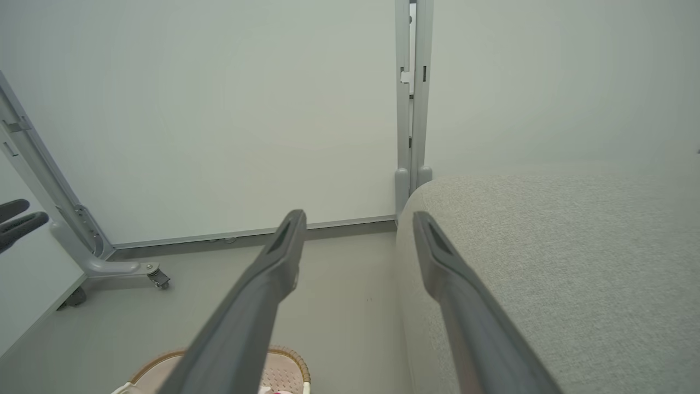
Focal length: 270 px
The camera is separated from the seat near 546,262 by 26.9 cm.
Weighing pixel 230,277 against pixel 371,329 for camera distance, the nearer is pixel 371,329.
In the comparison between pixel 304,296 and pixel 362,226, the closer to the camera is pixel 304,296.
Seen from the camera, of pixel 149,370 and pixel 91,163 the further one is pixel 91,163.
